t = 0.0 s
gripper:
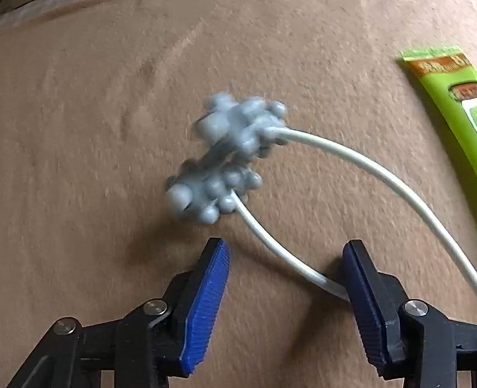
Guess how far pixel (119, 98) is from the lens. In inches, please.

6.5 inches

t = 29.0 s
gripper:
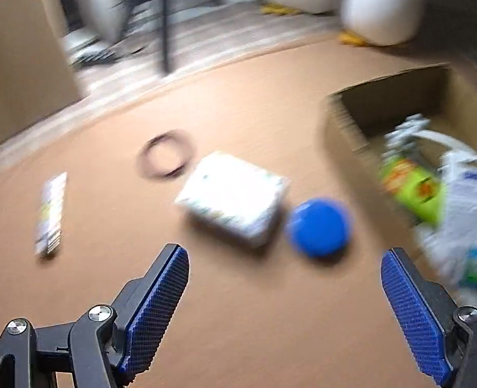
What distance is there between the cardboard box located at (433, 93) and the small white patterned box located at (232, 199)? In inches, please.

10.2 inches

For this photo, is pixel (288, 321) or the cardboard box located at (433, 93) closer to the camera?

pixel (288, 321)

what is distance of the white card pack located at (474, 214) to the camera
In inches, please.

7.6 inches

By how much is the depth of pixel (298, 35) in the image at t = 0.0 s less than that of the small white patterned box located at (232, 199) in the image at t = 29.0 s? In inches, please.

3.6 inches

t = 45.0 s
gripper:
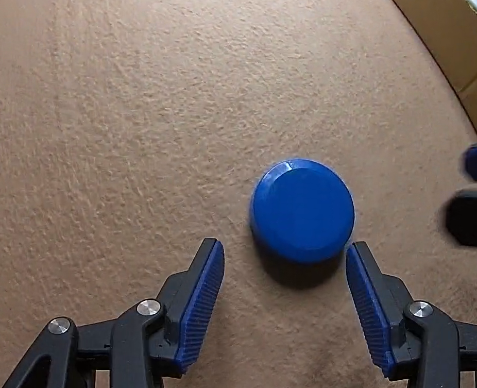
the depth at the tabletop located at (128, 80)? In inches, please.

6.4 inches

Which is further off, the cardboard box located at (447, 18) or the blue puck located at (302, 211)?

the cardboard box

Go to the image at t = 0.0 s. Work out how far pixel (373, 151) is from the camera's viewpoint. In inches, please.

5.1 inches

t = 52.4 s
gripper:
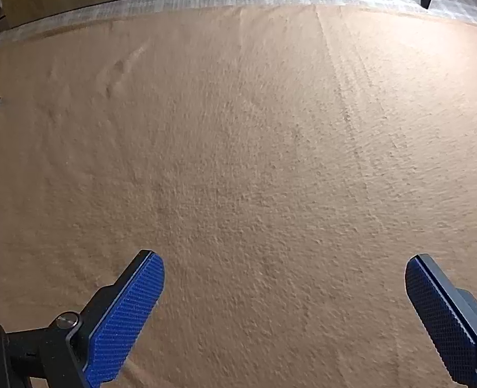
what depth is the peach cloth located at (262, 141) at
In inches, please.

10.2 inches

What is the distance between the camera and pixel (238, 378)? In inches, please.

7.4 inches

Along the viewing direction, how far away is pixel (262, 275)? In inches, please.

8.5 inches

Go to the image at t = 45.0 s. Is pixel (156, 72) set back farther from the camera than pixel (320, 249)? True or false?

true

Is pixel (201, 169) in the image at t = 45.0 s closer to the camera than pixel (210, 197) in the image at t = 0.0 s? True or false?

false

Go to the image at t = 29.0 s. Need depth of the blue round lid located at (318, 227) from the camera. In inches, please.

9.8 inches

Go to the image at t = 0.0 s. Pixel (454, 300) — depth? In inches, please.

4.1 inches

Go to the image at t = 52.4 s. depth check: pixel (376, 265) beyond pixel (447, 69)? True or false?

false

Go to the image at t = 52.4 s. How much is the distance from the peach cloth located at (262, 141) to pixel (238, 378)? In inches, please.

7.2 inches

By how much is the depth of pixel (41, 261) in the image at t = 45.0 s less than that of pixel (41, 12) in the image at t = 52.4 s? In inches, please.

9.1 inches

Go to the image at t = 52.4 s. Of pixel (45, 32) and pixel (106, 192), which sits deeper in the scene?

pixel (45, 32)

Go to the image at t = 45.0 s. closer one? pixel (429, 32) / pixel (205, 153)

pixel (205, 153)

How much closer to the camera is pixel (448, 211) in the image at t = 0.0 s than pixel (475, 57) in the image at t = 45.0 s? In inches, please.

2.2 inches

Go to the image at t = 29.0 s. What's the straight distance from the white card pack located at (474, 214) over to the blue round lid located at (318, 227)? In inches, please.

5.0 inches

